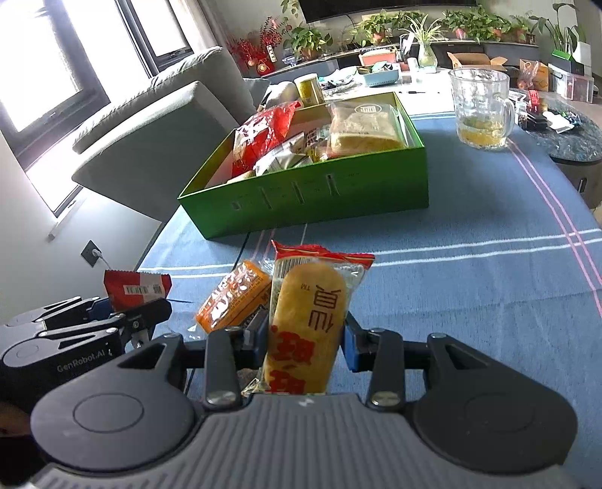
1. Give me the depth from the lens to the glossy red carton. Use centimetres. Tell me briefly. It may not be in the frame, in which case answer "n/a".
n/a
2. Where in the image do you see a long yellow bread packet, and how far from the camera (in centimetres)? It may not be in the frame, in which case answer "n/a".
x=308, y=319, 12.0 cm
